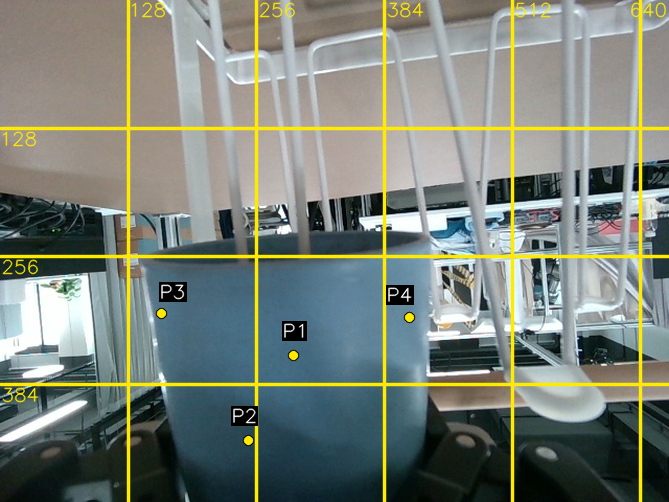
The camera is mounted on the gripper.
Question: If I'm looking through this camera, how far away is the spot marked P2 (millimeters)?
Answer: roughly 86 millimeters

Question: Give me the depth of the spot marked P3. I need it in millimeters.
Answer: roughly 90 millimeters

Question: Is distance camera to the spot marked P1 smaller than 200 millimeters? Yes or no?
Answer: yes

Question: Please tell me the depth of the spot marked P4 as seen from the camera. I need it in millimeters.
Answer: roughly 92 millimeters

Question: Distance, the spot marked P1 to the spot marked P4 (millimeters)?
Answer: roughly 28 millimeters

